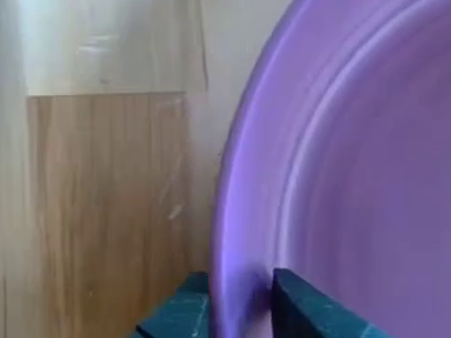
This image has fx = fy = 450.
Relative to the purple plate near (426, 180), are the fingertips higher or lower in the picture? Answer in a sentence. The fingertips are lower in the picture.
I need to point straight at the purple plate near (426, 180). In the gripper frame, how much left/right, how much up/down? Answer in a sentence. The gripper should go 51 millimeters right and 23 millimeters up.
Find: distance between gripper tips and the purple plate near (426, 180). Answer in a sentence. The gap is 58 millimeters.
